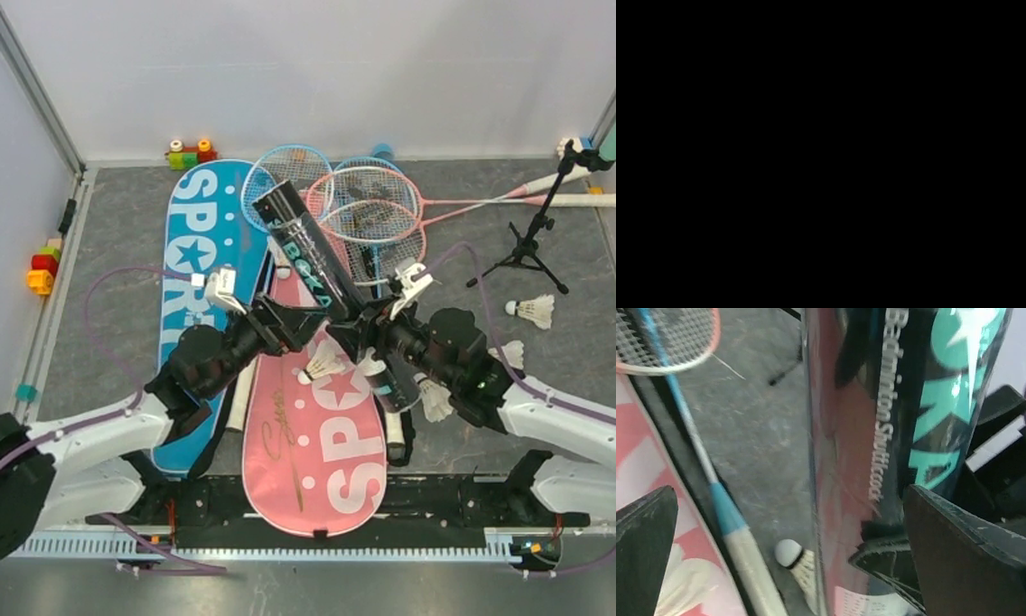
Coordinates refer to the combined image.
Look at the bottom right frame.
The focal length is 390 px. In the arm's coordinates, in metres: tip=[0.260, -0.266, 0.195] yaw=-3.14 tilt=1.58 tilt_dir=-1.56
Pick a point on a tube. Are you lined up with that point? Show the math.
Tube: at (858, 446)
Spot straight below the gripper: (790, 495)
Error right in the picture: about 0.000 m
Error up in the picture: about 0.006 m
Picture right, in the arm's axes = (cos(yaw), sin(yaw)) = (cos(-3.14), sin(-3.14)) = (-1.000, -0.002)
Picture up, in the arm's axes = (-sin(yaw), cos(yaw)) = (0.002, -1.000)
Move = error right * picture right + error up * picture up = 0.000 * (-1.000, -0.002) + 0.006 * (0.002, -1.000) = (0.000, -0.006) m
Goal = tip + move = (0.260, -0.266) + (0.000, -0.006) = (0.260, -0.272) m
Length of the move = sqrt(0.000^2 + (-0.006)^2) = 0.006 m
Lined up (within 0.02 m)? 0.006 < 0.02, so yes
